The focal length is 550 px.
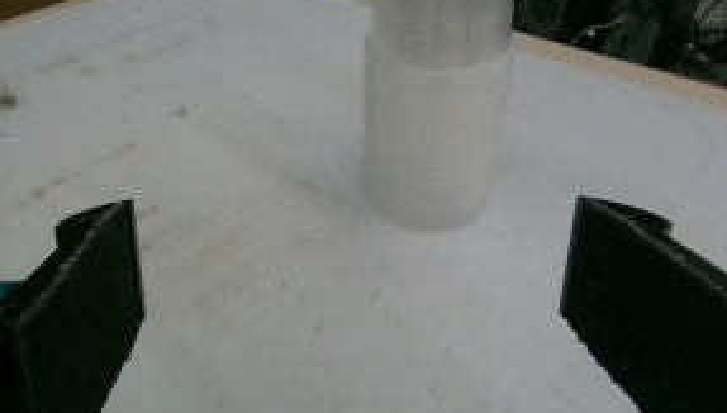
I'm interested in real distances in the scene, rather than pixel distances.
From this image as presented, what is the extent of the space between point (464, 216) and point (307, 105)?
16.1 centimetres

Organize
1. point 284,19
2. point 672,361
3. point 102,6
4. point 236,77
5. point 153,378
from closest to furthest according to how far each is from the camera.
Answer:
point 672,361
point 153,378
point 236,77
point 284,19
point 102,6

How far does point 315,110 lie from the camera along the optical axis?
395 millimetres

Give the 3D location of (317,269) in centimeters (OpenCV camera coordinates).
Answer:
(-2.3, 3.2, 27.5)

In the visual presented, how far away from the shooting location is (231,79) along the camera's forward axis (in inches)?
17.06

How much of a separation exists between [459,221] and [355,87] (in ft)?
0.55

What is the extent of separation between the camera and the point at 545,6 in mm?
1522

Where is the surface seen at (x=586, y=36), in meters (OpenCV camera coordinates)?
(0.603, -0.465, 1.589)

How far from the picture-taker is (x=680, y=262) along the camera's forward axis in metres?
0.08

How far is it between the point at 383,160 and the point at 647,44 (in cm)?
155.3

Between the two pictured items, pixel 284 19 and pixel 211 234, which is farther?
pixel 284 19

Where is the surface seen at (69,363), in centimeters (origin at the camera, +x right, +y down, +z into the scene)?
(-3.9, 2.1, 6.9)

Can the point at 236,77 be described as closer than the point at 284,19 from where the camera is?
Yes

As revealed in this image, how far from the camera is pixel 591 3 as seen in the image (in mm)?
1543

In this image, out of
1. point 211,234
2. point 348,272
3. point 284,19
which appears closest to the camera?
point 348,272

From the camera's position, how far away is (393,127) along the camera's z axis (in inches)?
10.54

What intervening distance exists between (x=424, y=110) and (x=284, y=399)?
5.46 inches

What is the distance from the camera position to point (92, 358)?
0.08 m

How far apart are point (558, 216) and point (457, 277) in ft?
0.24

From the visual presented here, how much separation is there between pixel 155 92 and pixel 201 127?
0.07 m

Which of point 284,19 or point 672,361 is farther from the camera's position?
point 284,19

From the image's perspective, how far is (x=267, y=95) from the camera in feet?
1.36

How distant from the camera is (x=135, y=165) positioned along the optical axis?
0.34 metres
